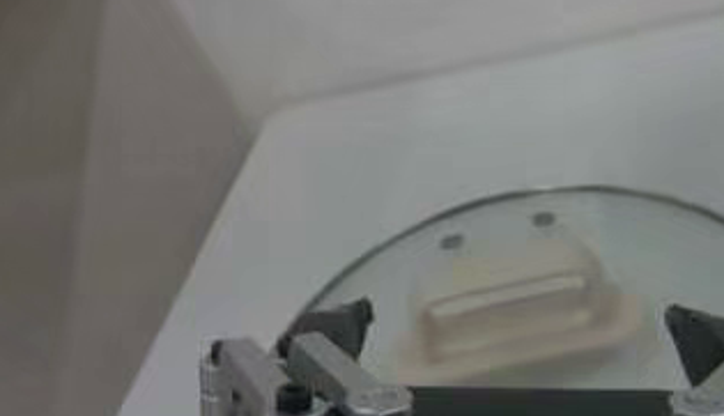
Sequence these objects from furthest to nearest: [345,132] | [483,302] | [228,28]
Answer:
1. [228,28]
2. [345,132]
3. [483,302]

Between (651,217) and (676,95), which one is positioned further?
(676,95)

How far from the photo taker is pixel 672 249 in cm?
39.1

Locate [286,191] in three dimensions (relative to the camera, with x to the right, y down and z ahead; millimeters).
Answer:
(-53, -13, 570)

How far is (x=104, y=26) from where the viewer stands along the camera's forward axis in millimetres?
690

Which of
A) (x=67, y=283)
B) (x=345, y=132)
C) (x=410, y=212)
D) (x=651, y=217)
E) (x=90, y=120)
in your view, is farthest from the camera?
(x=67, y=283)

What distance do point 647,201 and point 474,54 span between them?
0.855ft

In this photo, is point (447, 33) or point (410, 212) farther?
point (447, 33)

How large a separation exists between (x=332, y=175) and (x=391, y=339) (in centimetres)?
18.8

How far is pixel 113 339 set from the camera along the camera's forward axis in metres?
0.930

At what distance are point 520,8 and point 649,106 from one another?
0.524ft

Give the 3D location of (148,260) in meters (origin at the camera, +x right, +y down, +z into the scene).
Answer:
(-0.218, 0.052, 0.848)

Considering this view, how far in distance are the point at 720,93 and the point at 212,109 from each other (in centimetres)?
44.9

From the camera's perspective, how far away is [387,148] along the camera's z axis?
1.881ft

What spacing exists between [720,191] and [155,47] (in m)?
0.496

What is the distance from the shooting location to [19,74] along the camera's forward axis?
734 millimetres

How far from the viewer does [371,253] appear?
47.2cm

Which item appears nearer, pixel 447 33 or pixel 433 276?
pixel 433 276

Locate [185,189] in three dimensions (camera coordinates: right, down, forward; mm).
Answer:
(-169, -20, 784)

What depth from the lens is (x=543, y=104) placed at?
21.76 inches

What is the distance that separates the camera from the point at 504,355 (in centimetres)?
33.8

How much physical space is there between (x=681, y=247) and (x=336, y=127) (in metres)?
0.317

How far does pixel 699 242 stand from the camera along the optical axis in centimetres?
38.7
